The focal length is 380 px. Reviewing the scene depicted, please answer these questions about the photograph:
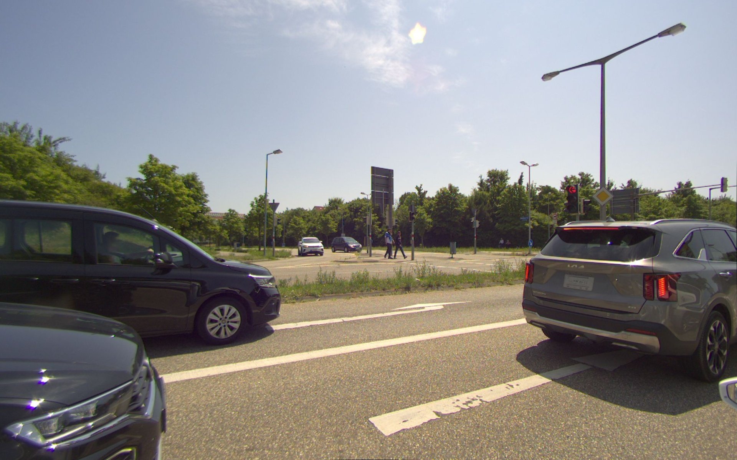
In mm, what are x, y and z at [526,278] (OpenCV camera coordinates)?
(2019, 578, 4928)

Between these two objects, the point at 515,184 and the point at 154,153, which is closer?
the point at 154,153

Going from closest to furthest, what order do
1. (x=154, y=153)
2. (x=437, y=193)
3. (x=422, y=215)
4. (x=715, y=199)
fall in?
(x=154, y=153) → (x=422, y=215) → (x=437, y=193) → (x=715, y=199)

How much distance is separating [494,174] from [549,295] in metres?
67.3

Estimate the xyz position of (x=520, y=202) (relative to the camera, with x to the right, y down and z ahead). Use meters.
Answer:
(21.98, -4.37, 55.83)

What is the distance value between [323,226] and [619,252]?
7199 centimetres

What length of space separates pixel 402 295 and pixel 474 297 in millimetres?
1652

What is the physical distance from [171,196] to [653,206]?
2494 inches

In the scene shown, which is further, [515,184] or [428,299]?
[515,184]

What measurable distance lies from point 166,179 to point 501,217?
46.6 m

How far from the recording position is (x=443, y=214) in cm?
6048

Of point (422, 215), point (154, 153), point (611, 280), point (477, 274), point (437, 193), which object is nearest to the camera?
point (611, 280)

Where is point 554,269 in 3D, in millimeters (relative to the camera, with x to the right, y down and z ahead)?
(2266, 440, 4677)

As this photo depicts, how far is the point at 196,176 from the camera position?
3934 centimetres

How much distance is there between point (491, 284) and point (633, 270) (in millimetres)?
7270

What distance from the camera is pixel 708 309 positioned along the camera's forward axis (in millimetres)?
4012

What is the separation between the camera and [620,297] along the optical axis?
393cm

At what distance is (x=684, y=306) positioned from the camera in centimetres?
370

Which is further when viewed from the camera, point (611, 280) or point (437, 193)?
point (437, 193)

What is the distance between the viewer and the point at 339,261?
62.4 ft

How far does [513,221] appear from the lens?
57.1 m

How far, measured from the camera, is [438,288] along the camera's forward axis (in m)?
10.2

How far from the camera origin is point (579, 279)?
437 cm
